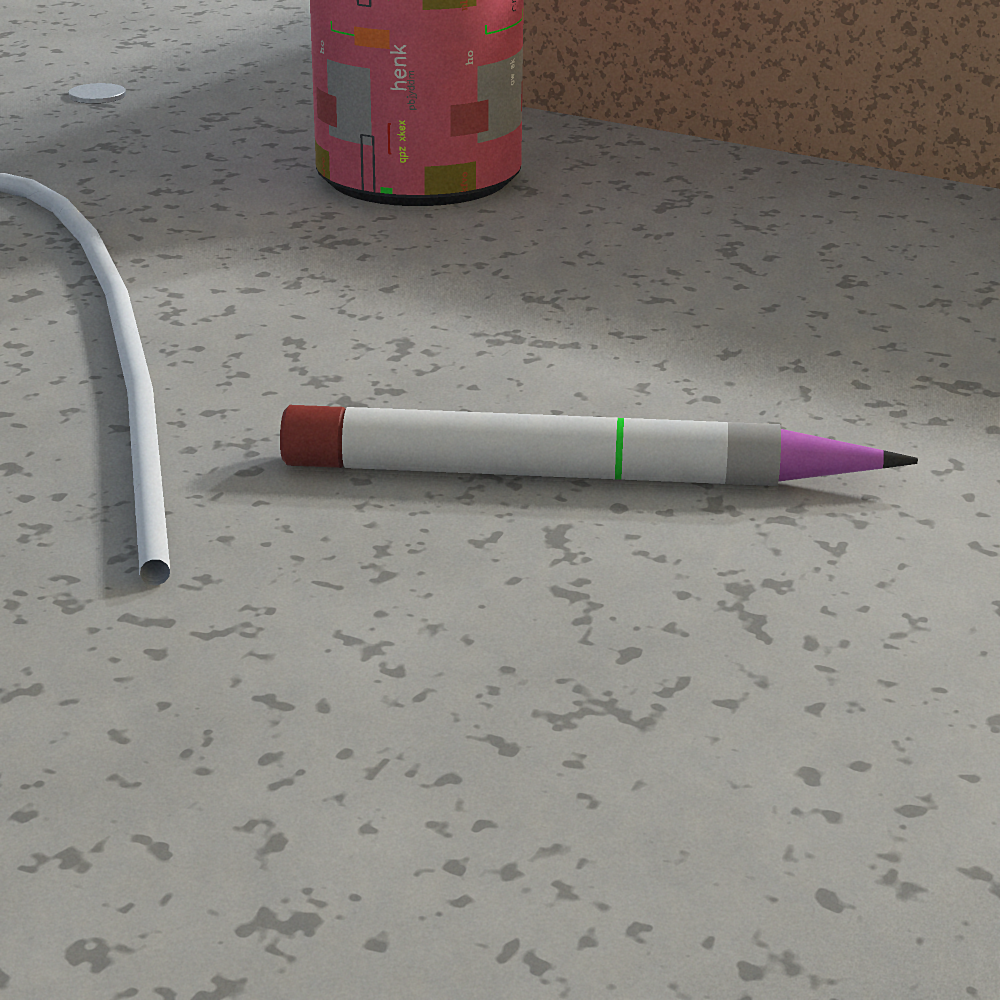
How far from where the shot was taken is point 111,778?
337mm

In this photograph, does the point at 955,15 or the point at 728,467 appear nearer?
the point at 728,467

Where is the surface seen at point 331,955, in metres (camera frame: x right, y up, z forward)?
(-0.025, -0.069, 0.296)

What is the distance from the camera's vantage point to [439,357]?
19.77 inches

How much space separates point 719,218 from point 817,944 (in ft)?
1.11

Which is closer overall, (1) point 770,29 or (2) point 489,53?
(2) point 489,53

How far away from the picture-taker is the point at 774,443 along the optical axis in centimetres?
43.0

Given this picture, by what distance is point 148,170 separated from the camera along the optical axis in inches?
25.16

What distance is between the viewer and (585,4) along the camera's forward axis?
680 millimetres

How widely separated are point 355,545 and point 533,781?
3.62 inches

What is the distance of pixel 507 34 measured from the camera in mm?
596

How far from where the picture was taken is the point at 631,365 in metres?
0.50

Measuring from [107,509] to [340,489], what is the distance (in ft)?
0.17

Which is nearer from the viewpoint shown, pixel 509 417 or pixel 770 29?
pixel 509 417

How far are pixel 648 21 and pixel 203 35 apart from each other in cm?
21.6

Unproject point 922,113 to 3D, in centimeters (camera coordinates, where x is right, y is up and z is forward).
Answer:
(13.6, 12.5, 63.2)

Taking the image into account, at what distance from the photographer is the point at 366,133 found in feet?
1.96

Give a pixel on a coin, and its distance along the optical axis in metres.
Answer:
(97, 93), 0.713 metres
